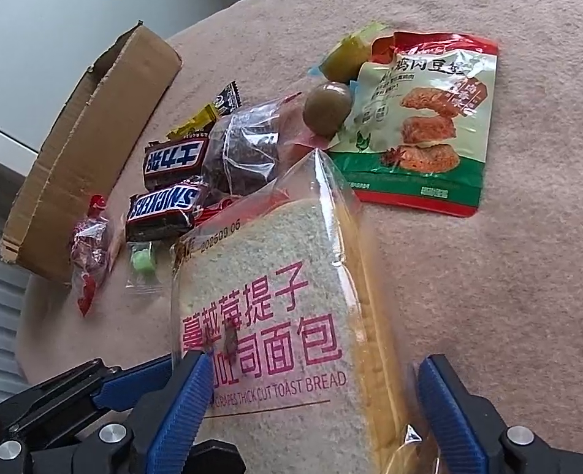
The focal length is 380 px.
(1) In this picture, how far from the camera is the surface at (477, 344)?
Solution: That's 4.1 inches.
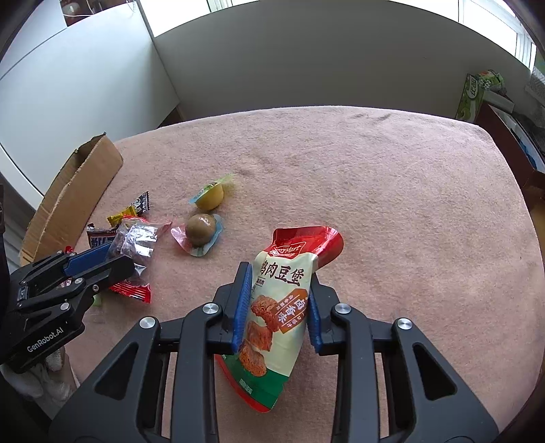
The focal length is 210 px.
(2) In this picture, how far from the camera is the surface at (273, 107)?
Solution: That's 27.5 inches.
